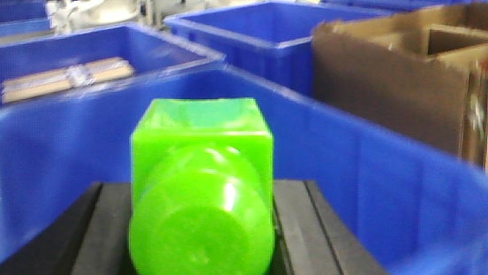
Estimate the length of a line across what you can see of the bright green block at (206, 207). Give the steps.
Real span ≈ 2.8 cm
Edge pixels: (132, 207), (273, 207)
Apparent span = 273 - 132 = 141 px
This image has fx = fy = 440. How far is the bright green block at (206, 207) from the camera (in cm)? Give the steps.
Distance from the camera = focal length · real span / apparent span = 440 · 2.8 / 141 = 8.7 cm
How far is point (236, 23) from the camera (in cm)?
111.3
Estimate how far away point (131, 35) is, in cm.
96.6
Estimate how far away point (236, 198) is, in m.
0.08
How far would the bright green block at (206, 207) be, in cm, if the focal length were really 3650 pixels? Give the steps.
Distance from the camera = focal length · real span / apparent span = 3650 · 2.8 / 141 = 72.5 cm
